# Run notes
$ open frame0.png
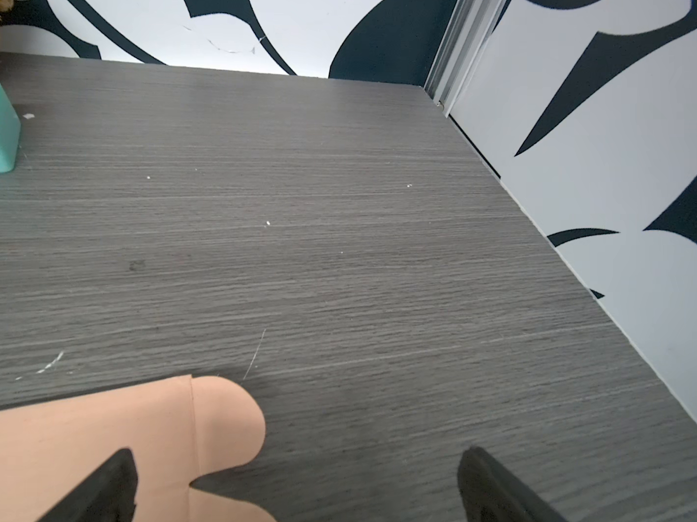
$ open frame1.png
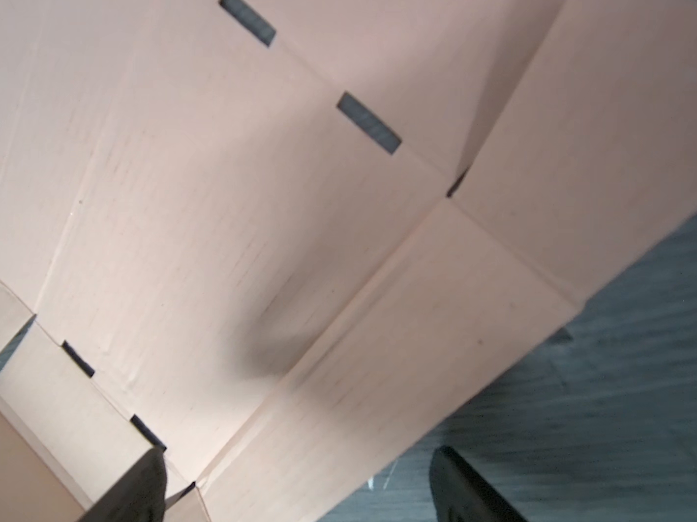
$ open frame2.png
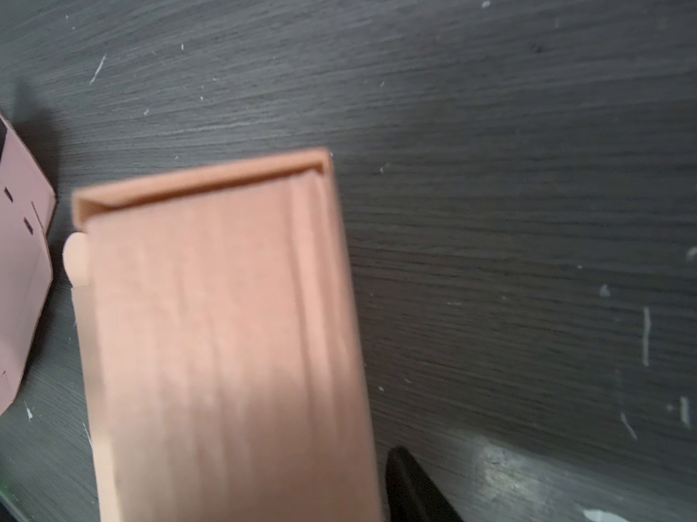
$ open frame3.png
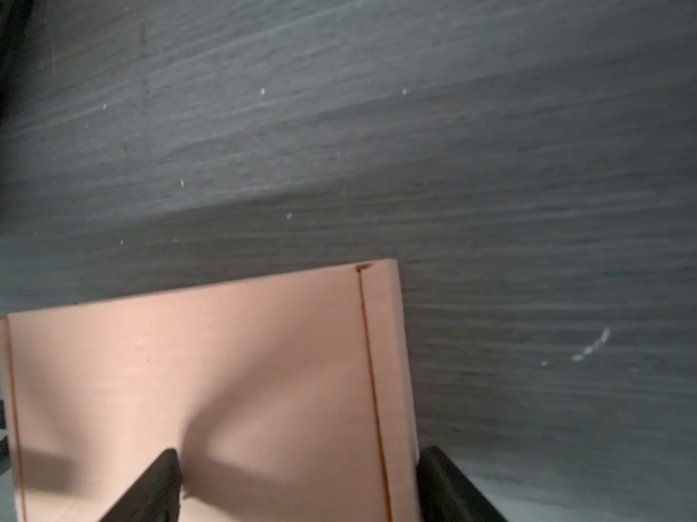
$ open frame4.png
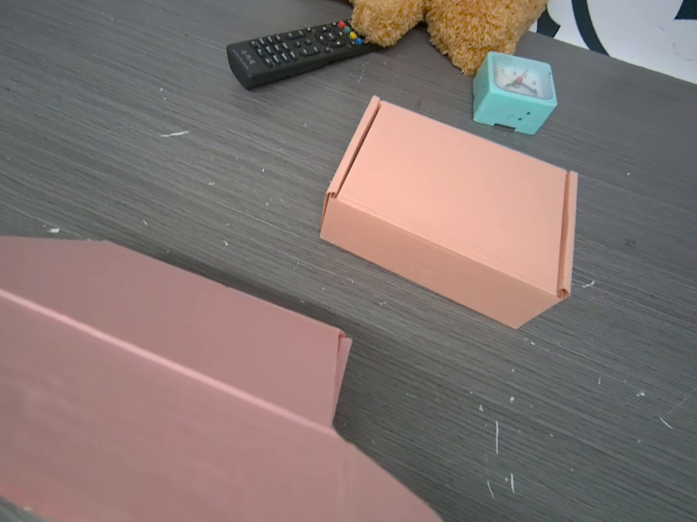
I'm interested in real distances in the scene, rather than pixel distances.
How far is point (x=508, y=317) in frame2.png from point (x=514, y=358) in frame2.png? 14 millimeters.
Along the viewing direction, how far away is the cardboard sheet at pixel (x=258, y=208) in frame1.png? 103 millimeters.
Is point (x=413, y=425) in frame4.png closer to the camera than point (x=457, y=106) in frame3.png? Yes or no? No.
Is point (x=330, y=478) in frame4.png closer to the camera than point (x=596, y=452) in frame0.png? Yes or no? Yes.
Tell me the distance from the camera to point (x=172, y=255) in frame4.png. 216 millimeters.
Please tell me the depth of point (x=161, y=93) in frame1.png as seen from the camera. 101 millimeters.
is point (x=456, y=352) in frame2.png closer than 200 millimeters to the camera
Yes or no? Yes.
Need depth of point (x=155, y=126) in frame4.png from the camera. 267 millimeters.
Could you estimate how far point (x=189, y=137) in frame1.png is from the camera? 102 millimeters.
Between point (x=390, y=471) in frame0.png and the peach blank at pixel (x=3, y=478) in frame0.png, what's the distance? 154 millimeters.
